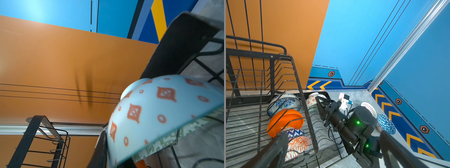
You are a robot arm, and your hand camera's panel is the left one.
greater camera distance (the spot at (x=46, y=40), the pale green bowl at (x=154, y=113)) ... The spot at (x=46, y=40).
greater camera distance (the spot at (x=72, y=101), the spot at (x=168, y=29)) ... The spot at (x=72, y=101).
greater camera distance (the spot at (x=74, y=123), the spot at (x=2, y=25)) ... The spot at (x=74, y=123).
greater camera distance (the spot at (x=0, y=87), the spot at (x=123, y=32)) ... The spot at (x=0, y=87).
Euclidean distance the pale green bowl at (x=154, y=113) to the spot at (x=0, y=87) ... 47 centimeters.
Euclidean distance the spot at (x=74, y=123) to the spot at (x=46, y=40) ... 51 centimeters.
